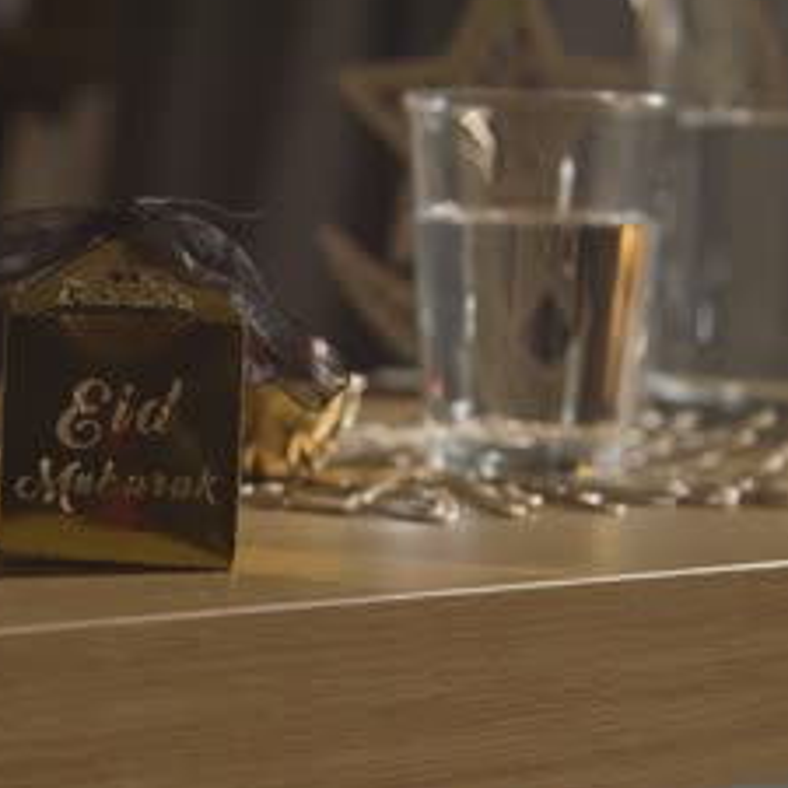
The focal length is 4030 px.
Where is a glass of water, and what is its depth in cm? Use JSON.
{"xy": [534, 271], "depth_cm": 108.0}
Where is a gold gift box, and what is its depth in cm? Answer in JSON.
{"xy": [120, 415], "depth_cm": 89.0}
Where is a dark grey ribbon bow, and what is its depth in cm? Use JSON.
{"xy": [85, 229], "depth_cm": 92.7}
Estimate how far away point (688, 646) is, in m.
0.903
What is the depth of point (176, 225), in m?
0.915
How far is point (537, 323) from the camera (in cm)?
108.2
